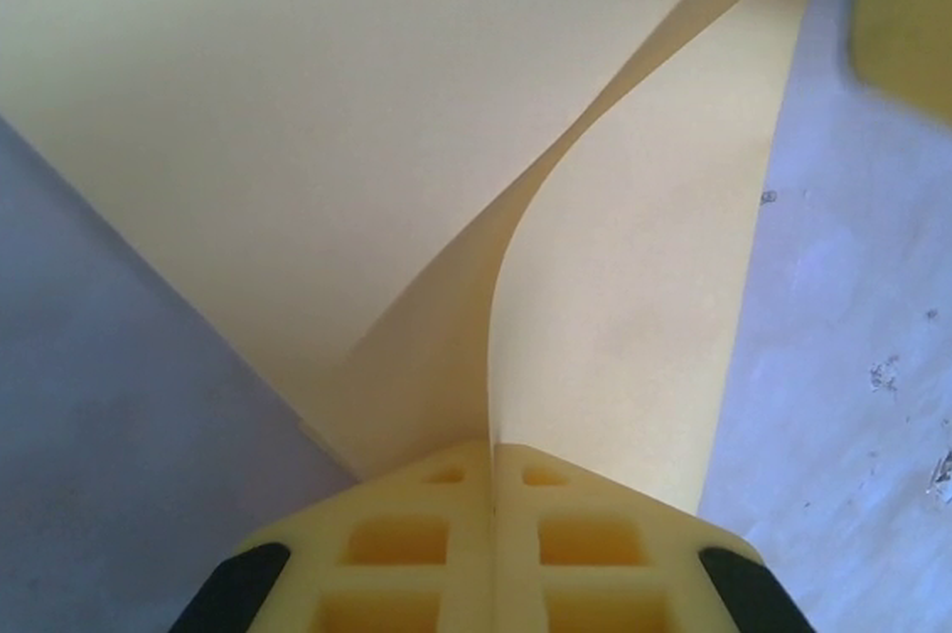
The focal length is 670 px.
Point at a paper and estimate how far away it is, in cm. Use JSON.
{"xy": [292, 44], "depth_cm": 7.2}
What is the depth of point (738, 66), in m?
0.098
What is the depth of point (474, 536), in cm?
6.6
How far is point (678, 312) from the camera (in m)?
0.103
